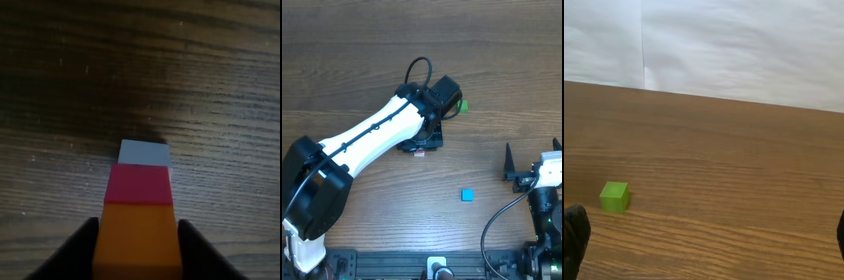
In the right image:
Q: Tell me how far the end effector's fingertips are from the green cube @ (x=614, y=197). Give it in inches.
A: about 9.5 in
